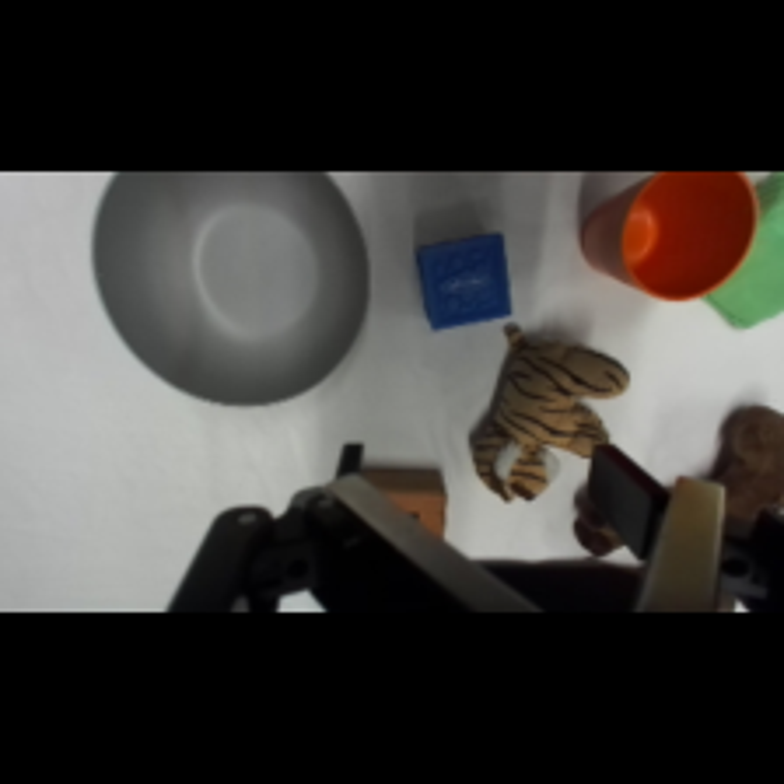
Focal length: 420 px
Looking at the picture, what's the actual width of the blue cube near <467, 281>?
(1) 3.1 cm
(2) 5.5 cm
(2) 5.5 cm
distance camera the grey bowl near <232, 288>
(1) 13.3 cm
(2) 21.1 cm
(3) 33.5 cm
(3) 33.5 cm
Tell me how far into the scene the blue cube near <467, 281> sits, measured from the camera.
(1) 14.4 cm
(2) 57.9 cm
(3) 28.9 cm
(3) 28.9 cm
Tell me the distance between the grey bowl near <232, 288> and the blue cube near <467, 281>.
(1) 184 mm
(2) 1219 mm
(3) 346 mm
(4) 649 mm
(1) 184 mm
